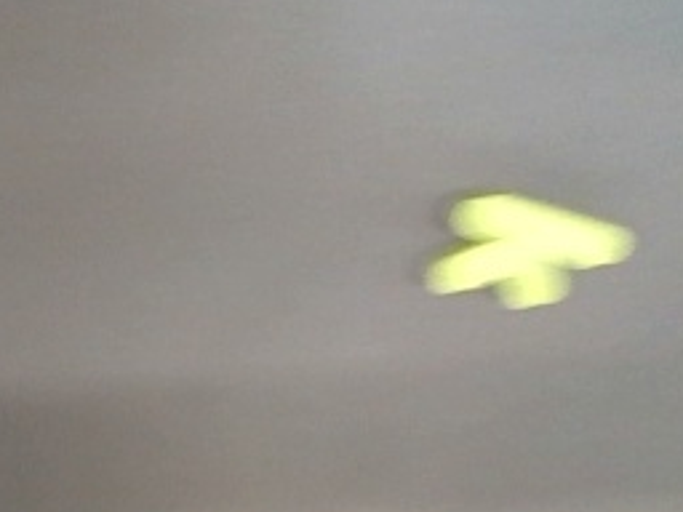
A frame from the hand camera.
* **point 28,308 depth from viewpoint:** 22 cm
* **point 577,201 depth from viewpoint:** 23 cm
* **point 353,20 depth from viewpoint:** 21 cm
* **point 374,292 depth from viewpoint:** 23 cm
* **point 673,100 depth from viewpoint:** 23 cm
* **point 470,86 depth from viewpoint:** 22 cm
